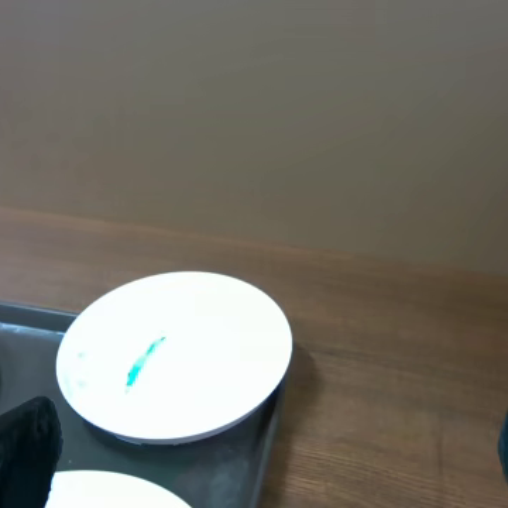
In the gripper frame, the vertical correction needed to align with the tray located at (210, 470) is 0.182 meters down.
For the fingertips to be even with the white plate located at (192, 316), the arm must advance 0.284 meters.
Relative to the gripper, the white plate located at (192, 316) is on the left.
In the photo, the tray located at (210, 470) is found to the left of the gripper.
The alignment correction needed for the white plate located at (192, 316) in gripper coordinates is 0.083 meters left and 0.156 meters down.
